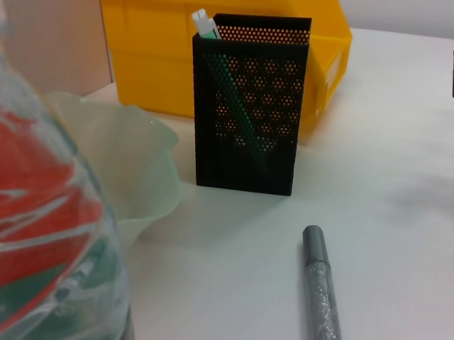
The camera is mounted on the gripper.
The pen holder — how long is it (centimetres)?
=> 12.9 centimeters
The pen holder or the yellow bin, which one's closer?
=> the pen holder
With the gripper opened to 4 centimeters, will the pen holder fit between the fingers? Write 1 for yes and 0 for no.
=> 0
